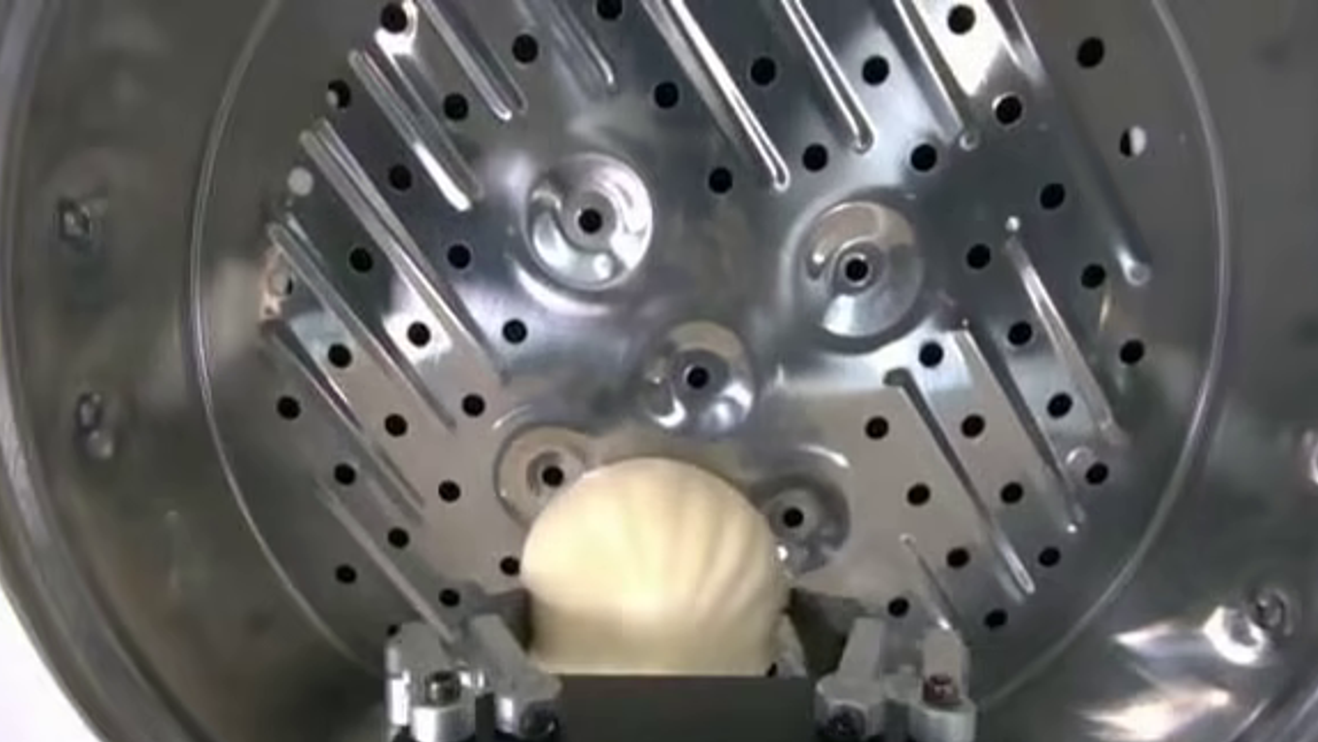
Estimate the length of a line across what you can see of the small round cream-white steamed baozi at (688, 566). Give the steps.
Real span ≈ 7.7 cm
Opposite edges: (529, 566), (781, 566)
Apparent span = 781 - 529 = 252 px
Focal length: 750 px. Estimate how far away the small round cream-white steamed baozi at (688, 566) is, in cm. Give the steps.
Depth = focal length · real span / apparent span = 750 · 7.7 / 252 = 22.9 cm
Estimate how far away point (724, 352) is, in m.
0.21
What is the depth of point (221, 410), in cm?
21.3
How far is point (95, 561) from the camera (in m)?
0.17
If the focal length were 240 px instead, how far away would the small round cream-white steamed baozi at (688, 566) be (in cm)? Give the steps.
Depth = focal length · real span / apparent span = 240 · 7.7 / 252 = 7.3 cm
